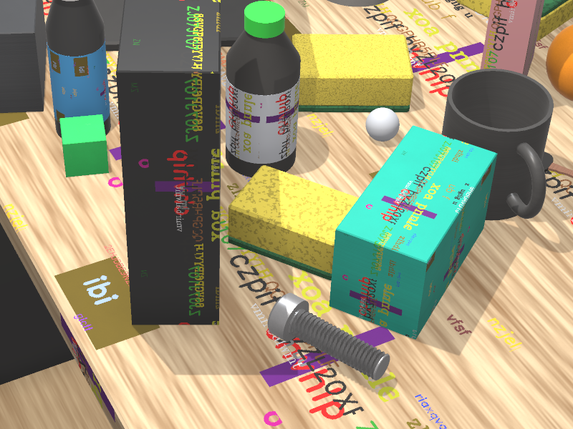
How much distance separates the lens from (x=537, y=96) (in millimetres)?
980

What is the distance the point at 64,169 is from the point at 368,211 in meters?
0.270

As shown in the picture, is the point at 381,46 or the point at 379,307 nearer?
the point at 379,307

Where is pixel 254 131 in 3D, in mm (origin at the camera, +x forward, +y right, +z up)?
(985, -24, 63)

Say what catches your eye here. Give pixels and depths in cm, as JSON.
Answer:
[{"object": "sponge", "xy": [289, 219], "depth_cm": 92.4}, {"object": "mug", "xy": [512, 147], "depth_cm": 94.1}]

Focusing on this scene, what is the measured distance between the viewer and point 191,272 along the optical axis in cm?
86.0

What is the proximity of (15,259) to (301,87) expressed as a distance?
2.672ft

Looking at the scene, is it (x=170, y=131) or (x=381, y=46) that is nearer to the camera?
(x=170, y=131)

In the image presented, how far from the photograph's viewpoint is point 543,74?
113.6 centimetres

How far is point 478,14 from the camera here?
1204mm

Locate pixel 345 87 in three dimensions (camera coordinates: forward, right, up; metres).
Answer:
(1.066, 0.049, 0.105)

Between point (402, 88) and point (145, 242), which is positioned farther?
point (402, 88)

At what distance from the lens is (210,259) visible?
853mm

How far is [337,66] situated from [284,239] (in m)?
0.203

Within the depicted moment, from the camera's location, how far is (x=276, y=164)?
1010mm

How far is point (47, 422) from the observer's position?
185.1 centimetres

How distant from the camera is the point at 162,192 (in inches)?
32.00

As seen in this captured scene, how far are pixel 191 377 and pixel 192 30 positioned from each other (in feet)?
0.764
